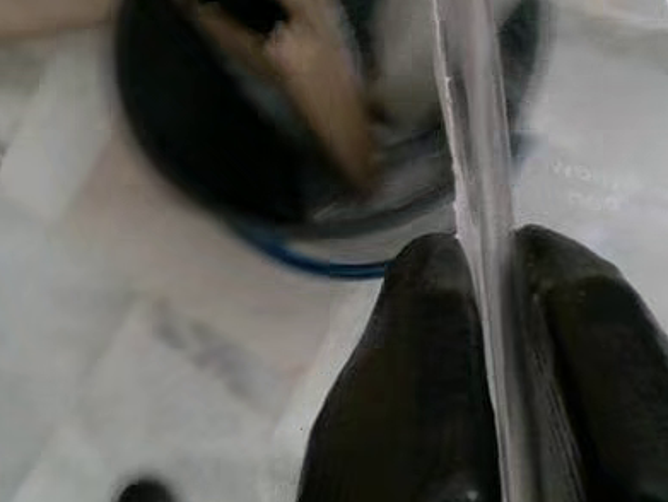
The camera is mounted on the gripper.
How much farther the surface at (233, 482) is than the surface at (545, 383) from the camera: 63 cm.
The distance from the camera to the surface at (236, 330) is 72 cm.
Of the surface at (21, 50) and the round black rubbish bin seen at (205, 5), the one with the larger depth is the surface at (21, 50).
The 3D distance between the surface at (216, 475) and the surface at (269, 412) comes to 8 cm.
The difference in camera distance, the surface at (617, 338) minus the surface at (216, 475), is -63 cm.
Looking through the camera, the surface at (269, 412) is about 70 cm away.
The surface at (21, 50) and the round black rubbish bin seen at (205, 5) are 44 cm apart.
